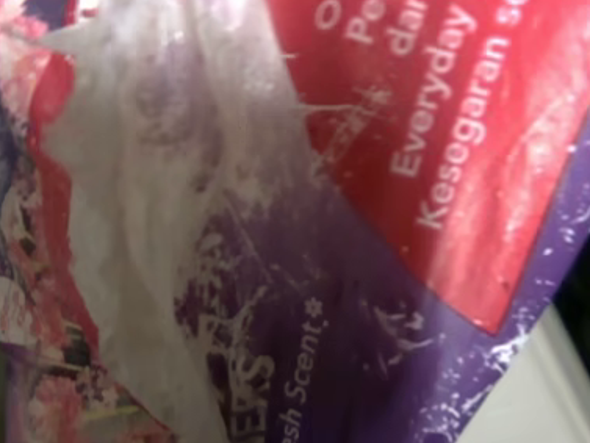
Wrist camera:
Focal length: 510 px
Given point (x=335, y=385) and point (x=493, y=420), return the one closer to the camera.
[A] point (x=335, y=385)
[B] point (x=493, y=420)
[A] point (x=335, y=385)
Kindly provide the distance between point (x=550, y=365) and point (x=581, y=421).
[A] 209 millimeters
[B] 64 millimeters
[C] 115 millimeters
[B] 64 millimeters
Camera distance of point (x=559, y=388)?
[A] 1071 millimeters
[B] 535 millimeters
[B] 535 millimeters
